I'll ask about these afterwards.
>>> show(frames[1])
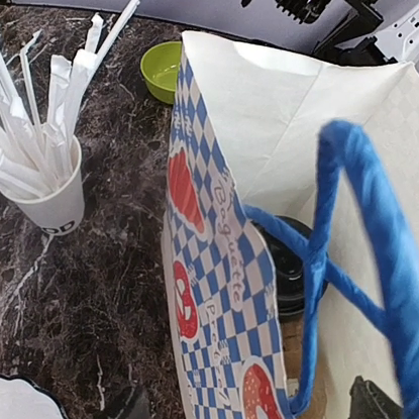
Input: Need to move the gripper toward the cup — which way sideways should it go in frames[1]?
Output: Left.
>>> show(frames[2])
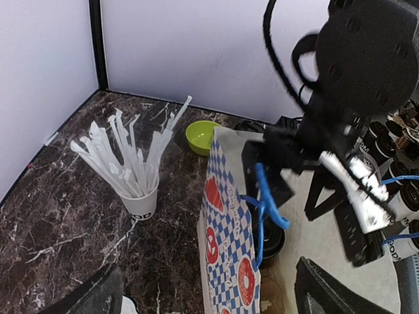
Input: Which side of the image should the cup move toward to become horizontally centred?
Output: Right.
